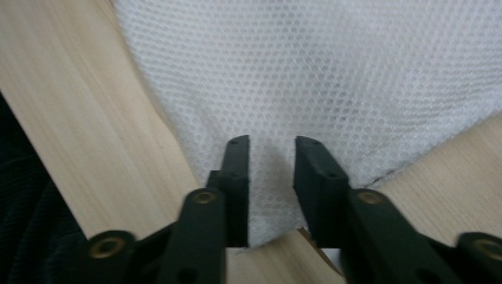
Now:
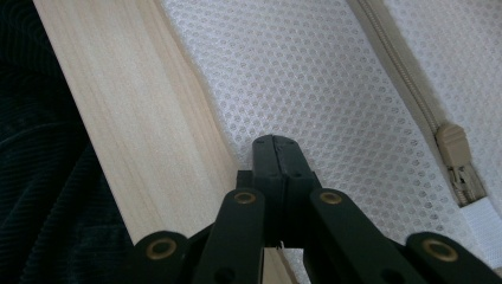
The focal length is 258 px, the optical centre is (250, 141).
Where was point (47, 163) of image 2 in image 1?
[21, 192]
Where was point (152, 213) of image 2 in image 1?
[98, 210]
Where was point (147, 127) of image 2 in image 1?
[85, 141]
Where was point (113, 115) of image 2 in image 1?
[57, 137]
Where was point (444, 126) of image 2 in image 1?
moved
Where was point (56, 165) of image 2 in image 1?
[28, 192]
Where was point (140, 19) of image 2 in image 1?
[67, 57]
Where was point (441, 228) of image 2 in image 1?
hidden
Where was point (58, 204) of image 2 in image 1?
[32, 223]
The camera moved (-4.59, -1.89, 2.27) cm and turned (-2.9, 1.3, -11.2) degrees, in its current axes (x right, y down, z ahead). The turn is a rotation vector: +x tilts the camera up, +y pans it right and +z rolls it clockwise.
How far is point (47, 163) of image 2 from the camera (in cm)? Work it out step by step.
Same point in image 1: (21, 192)
Lens distortion: small
Corrected for the turn = (21, 192) rotated by (2.9, -1.3, 11.2) degrees = (7, 133)
Parallax in x = 7 - 47 = -40 px
Pixels from centre = 7 - 250 = -243 px
Depth = (focal length · move right - pixels from centre · move ahead) / parallax = (258 · (-4.59) - (-243) · 2.27) / (-40) = (-1184.22 - (-551.61)) / (-40) = -632.61 / (-40) = 15.8 cm
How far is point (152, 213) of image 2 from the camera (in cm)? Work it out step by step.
Same point in image 1: (98, 210)
Lens distortion: small
Corrected for the turn = (98, 210) rotated by (2.9, -1.3, 11.2) degrees = (82, 166)
Parallax in x = 82 - 152 = -70 px
Pixels from centre = 82 - 250 = -168 px
Depth = (focal length · move right - pixels from centre · move ahead) / parallax = (258 · (-4.59) - (-168) · 2.27) / (-70) = (-1184.22 - (-381.36)) / (-70) = -802.86 / (-70) = 11.5 cm
